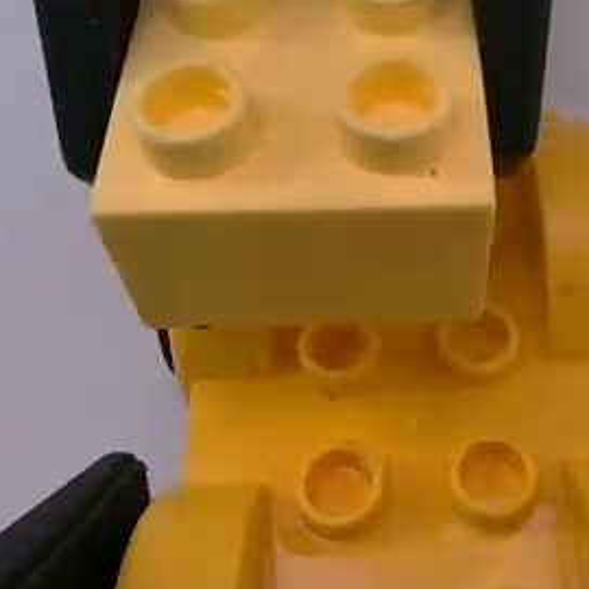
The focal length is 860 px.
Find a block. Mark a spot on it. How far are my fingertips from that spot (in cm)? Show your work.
Where the fingertips would meet: pixel (425, 498), depth: about 9.5 cm
Block: pixel (297, 173), depth: about 7.3 cm
Ahead = object depth - fingertip depth = 7.3 - 9.5 = -2.2 cm
Right of the fingertips: about -1.1 cm
Down from the fingertips: about -3.6 cm
Total distance = sqrt(ahead^2 + right^2 + down^2) = sqrt((-2.2)^2 + (-1.1)^2 + (-3.6)^2) = 4.4 cm
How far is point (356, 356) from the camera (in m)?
0.100
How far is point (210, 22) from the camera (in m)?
0.080
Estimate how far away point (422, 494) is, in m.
0.091
